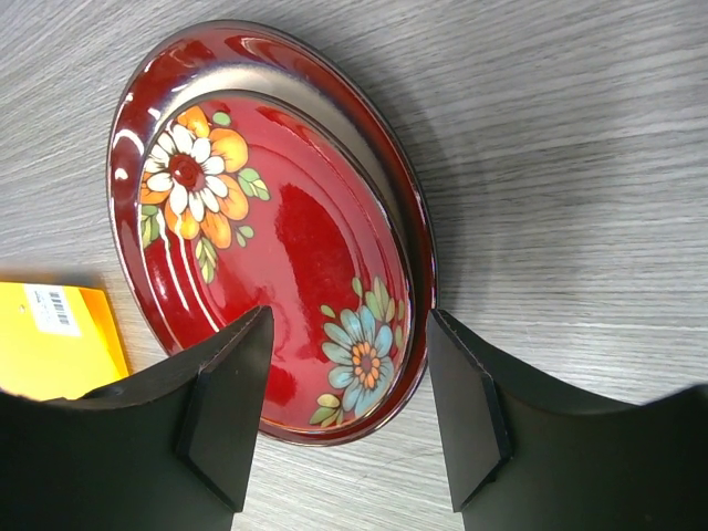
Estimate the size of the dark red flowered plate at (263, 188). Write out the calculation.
Real size ≈ 18.7 cm
Edges: (174, 35), (371, 429)
Size in the image = √((371 - 174)² + (429 - 35)²) = 441 px
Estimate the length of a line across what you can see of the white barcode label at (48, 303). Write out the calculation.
Real size ≈ 4.3 cm
Edges: (41, 284), (60, 334)
Size in the image = √((60 - 41)² + (334 - 284)²) = 53 px
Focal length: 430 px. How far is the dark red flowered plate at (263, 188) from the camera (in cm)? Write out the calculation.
Distance = focal length · real size / size in the image = 430 · 18.7 / 441 = 18.2 cm
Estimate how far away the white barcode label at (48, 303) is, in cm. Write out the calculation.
Distance = focal length · real size / size in the image = 430 · 4.3 / 53 = 34.9 cm
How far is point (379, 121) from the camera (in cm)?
14.7
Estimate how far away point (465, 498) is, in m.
0.096
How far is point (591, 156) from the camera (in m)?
0.137
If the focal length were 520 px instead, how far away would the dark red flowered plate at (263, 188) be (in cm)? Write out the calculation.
Distance = focal length · real size / size in the image = 520 · 18.7 / 441 = 22.0 cm
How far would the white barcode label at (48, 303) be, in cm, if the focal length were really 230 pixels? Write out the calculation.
Distance = focal length · real size / size in the image = 230 · 4.3 / 53 = 18.7 cm
